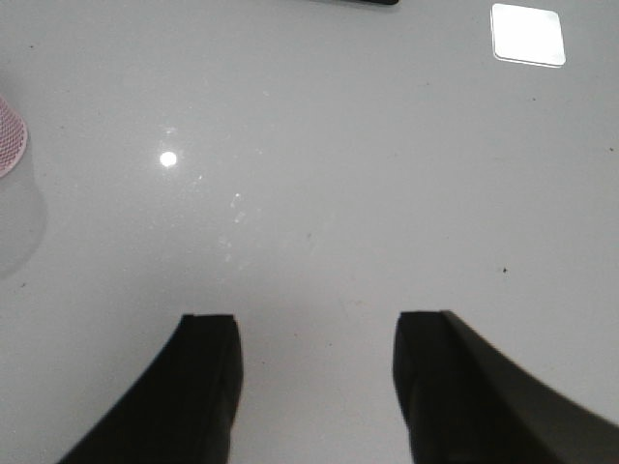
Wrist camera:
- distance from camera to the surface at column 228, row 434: 10.2cm
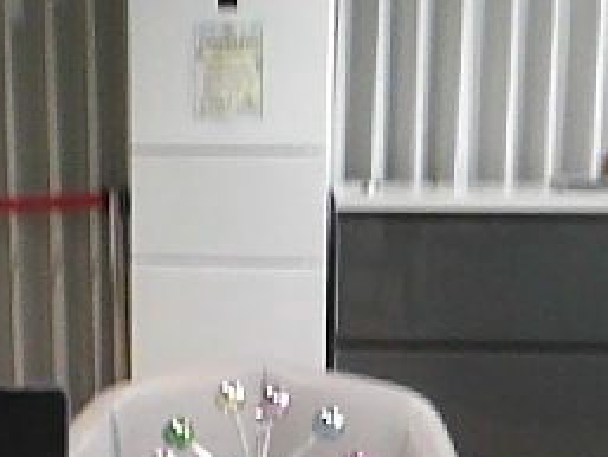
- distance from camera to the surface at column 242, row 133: 330.4cm
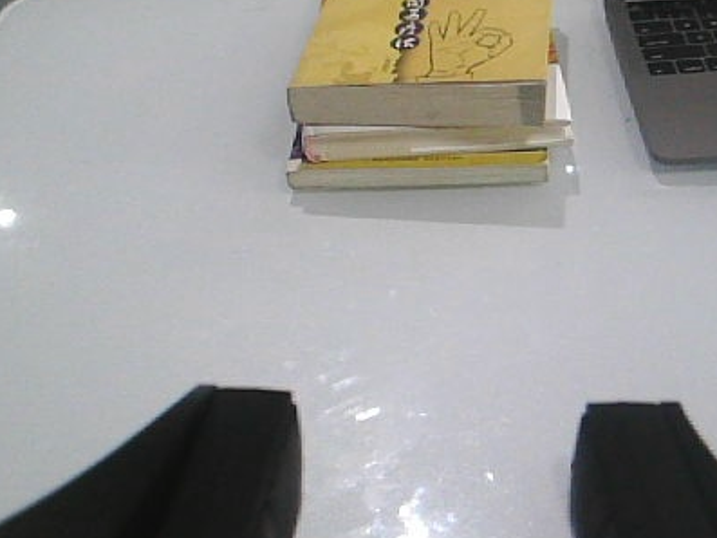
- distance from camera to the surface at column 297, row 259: 48.6cm
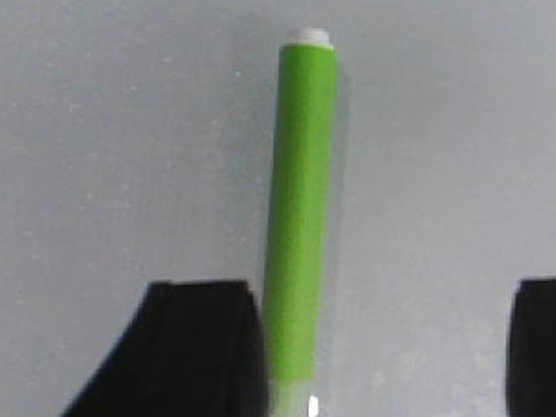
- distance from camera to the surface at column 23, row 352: 27.5cm
